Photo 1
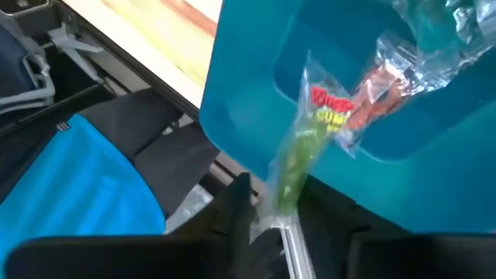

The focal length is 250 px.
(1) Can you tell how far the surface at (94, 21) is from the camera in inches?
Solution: 10.5 inches
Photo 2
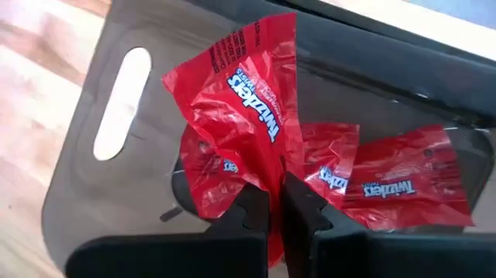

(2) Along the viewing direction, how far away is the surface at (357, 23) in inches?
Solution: 5.7 inches
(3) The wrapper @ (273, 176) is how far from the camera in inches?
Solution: 3.5 inches
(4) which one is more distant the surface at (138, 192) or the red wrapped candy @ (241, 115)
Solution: the surface at (138, 192)
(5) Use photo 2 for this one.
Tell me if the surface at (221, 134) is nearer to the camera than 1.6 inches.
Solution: no
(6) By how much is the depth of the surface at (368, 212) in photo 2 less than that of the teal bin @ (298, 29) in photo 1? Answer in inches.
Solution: 0.9 inches
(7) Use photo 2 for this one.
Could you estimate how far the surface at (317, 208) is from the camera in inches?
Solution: 2.8 inches
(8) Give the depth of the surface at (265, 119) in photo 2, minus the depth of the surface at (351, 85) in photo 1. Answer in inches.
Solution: -2.4 inches
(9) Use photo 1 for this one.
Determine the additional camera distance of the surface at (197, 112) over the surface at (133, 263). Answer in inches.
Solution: 8.8 inches
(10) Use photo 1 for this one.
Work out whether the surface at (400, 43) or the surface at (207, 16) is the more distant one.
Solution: the surface at (207, 16)
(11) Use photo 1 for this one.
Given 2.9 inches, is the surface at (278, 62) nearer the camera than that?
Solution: no
